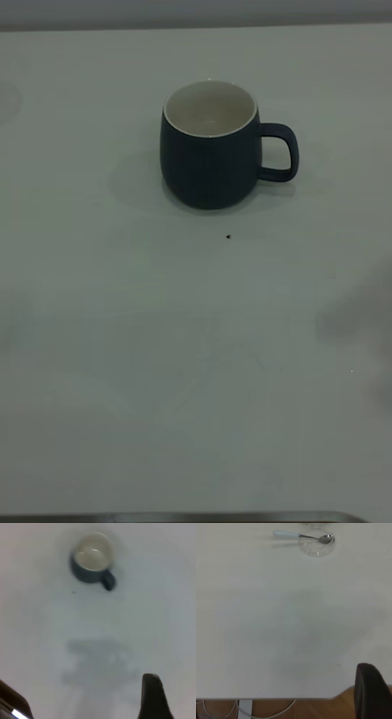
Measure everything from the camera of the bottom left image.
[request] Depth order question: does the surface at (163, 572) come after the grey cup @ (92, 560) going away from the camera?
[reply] Yes
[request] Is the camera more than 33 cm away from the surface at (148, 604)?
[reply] Yes
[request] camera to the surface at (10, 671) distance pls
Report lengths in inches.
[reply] Depth: 21.3 in.
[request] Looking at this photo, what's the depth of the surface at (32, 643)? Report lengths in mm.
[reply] Estimated at 550 mm.
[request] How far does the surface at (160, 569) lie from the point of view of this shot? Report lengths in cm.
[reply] About 59.7 cm.
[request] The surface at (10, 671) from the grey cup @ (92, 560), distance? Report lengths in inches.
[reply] That's roughly 11.5 in.
